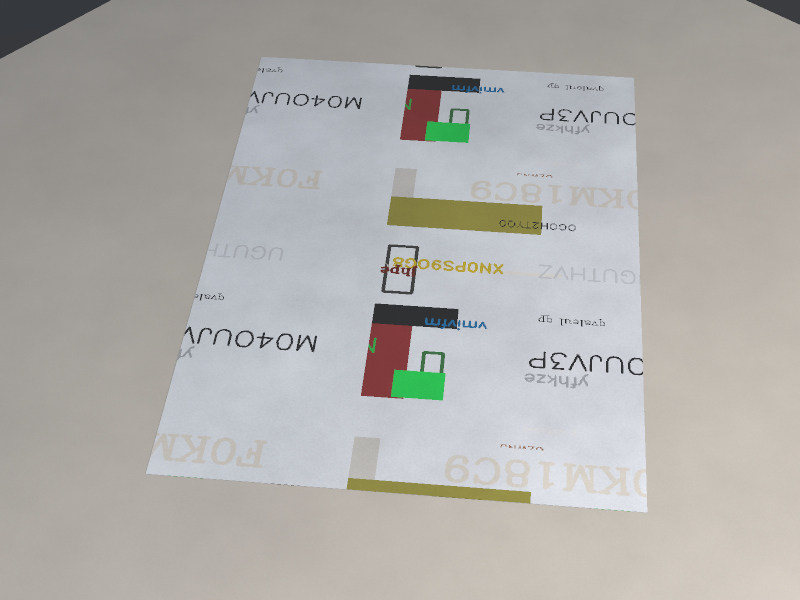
How much distance separates the camera from point (453, 274)? Use a full sentence.
Answer: The distance from the camera to point (453, 274) is 68.1 centimeters.
How far from the camera would you say point (769, 448) is? Use a full sentence.
Answer: The depth at point (769, 448) is 60.7 centimeters.
As seen in the photo, which lies farther from the camera: point (241, 150) or point (238, 599)? Use a full sentence.
Answer: Looking at point (241, 150) and point (238, 599), the one further back is point (241, 150).
More than 40 centimeters between the camera and point (675, 489)? Reply YES or NO.
Answer: YES
the depth at point (735, 395)? Use a full sentence.
Answer: The picture puts point (735, 395) at a depth of 62.8 centimeters.
Distance of point (541, 437) from the lens? Use a full sentence.
Answer: Point (541, 437) sits 61.1 centimeters from the camera.
